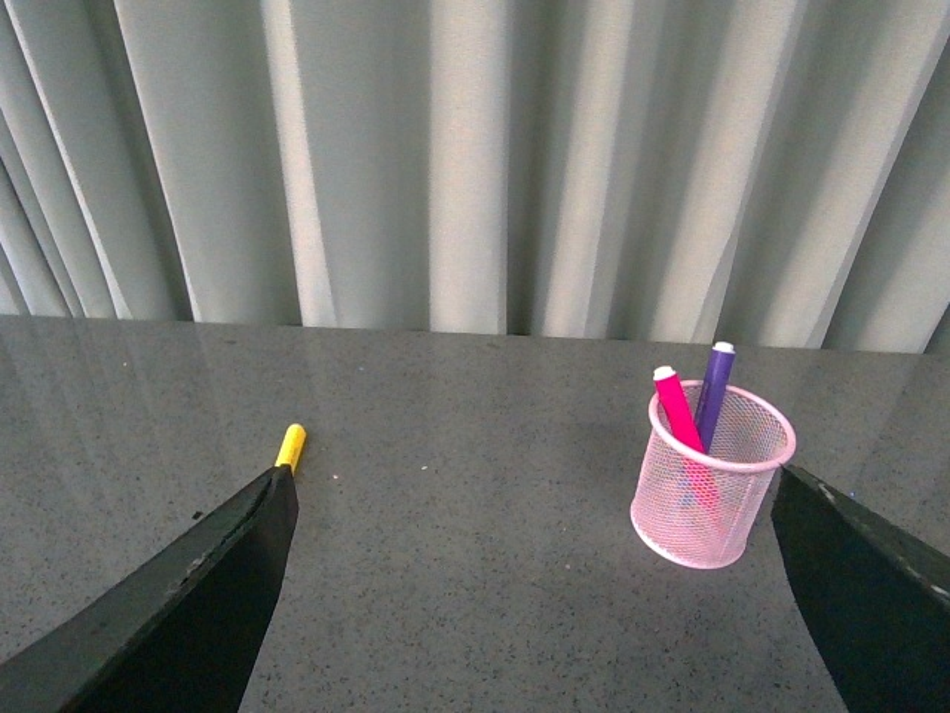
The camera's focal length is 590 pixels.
**Is the purple pen less than 60 centimeters away from the gripper tips or not?**
Yes

